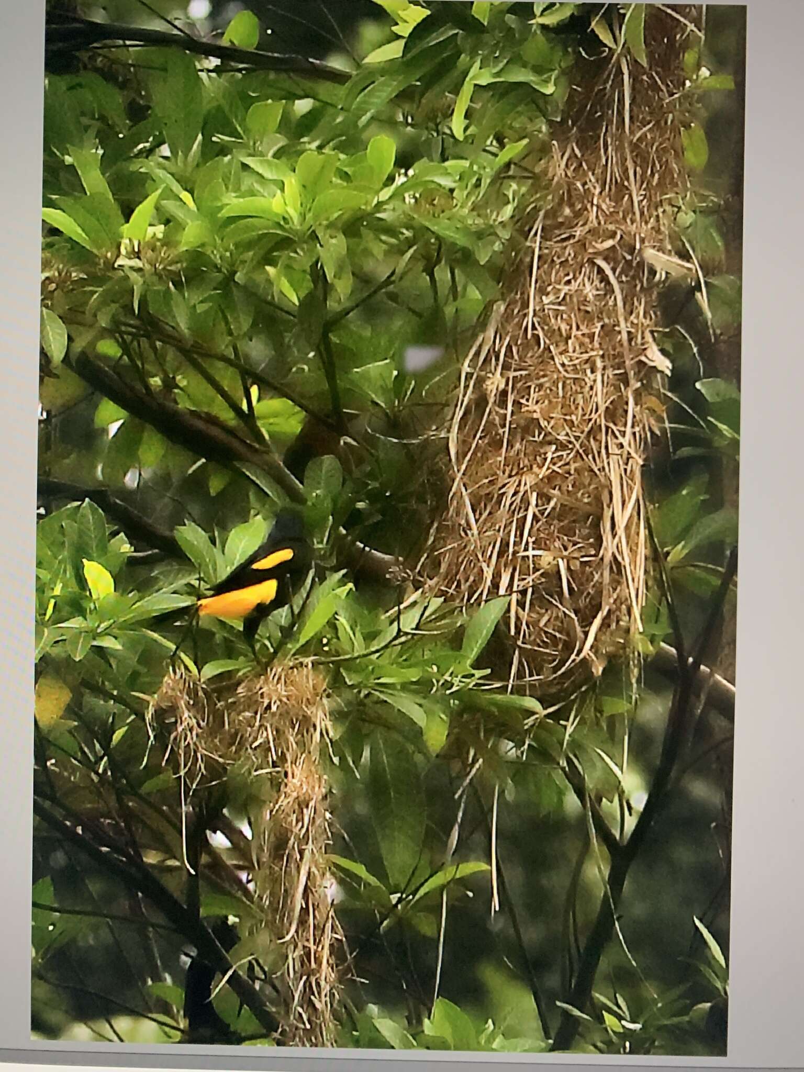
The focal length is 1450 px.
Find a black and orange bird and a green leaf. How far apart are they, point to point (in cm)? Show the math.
Black and orange bird: pixel (263, 577), depth ≈ 173.6 cm
Green leaf: pixel (395, 806), depth ≈ 173.1 cm
Offset across the image ≈ 31.8 cm
Depth offset = 173.6 - 173.1 = 0.5 cm
Distance = √(offset across the image² + depth offset²) = √(31.8² + 0.5²) = 31.8 cm
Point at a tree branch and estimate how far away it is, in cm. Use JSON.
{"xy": [644, 819], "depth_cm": 173.3}
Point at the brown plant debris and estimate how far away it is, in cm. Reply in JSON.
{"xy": [572, 381], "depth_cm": 173.2}
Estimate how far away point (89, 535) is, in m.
1.753
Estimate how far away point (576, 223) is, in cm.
173.0
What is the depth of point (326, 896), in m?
1.737
